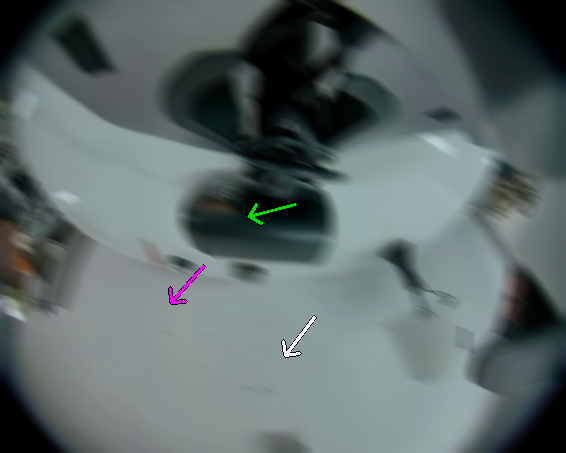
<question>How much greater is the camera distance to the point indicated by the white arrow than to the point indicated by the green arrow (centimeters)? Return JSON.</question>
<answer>{"result_cm": 18.7}</answer>
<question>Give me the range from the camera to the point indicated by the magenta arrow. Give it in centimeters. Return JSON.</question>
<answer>{"result_cm": 33.2}</answer>
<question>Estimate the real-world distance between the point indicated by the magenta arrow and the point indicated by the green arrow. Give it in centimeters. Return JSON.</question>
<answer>{"result_cm": 46.2}</answer>
